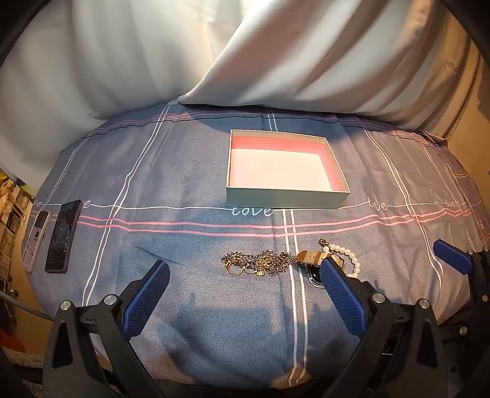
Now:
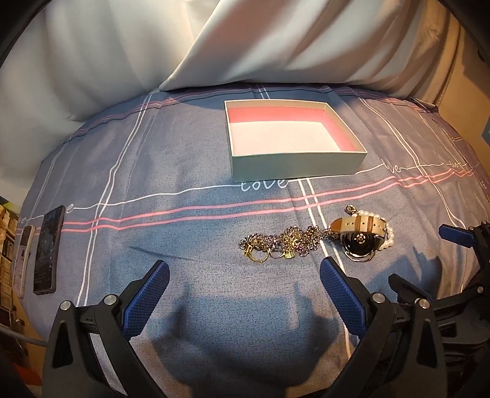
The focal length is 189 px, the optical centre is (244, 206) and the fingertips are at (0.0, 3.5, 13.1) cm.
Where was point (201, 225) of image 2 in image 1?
[195, 239]
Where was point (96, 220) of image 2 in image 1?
[110, 219]
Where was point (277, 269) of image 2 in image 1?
[247, 282]
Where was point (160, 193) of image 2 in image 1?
[166, 206]
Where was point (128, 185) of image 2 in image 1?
[140, 193]
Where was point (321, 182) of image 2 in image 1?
[302, 214]
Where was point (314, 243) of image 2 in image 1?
[283, 266]
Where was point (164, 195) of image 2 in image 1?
[169, 209]
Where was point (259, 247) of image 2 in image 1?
[236, 263]
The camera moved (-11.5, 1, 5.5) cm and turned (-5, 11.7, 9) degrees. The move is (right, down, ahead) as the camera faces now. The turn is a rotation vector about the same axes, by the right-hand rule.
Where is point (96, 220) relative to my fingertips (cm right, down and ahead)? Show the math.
In image 1: (110, 219)
Lens distortion: noticeable, but triangulation still works here
Without the rotation = (110, 219) rotated by (5, -11.7, -9) degrees = (46, 231)
Disparity in x = 46 - 96 = -50 px
Pixels from centre = 46 - 244 = -198 px
Depth = (focal length * move right - pixels from centre * move ahead) / disparity = (189 * (-11.5) - (-198) * 5.5) / (-50) = (-2173.5 - (-1089)) / (-50) = -1084.5 / (-50) = 21.7 cm
Right of the camera: about -22.1 cm
Down from the camera: about 2.1 cm
Offset = (right, down, depth) - fingertips = (-22.1, 2.1, 21.7) - (0.0, 3.5, 13.1) = (-22.1, -1.4, 8.6) cm
Is that point where the fingertips would close? no
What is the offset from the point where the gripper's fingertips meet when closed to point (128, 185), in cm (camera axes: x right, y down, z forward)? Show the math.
In image 1: (140, 193)
Lens distortion: noticeable, but triangulation still works here
Without the rotation = (140, 193) rotated by (5, -11.7, -9) degrees = (79, 196)
Disparity in x = 79 - 128 = -49 px
Pixels from centre = 79 - 244 = -165 px
Depth = (focal length * move right - pixels from centre * move ahead) / disparity = (189 * (-11.5) - (-165) * 5.5) / (-49) = (-2173.5 - (-907.5)) / (-49) = -1266 / (-49) = 25.8 cm
Right of the camera: about -18.5 cm
Down from the camera: about -3.4 cm
Offset = (right, down, depth) - fingertips = (-18.5, -3.4, 25.8) - (0.0, 3.5, 13.1) = (-18.5, -6.9, 12.7) cm
Is that point where the fingertips would close? no
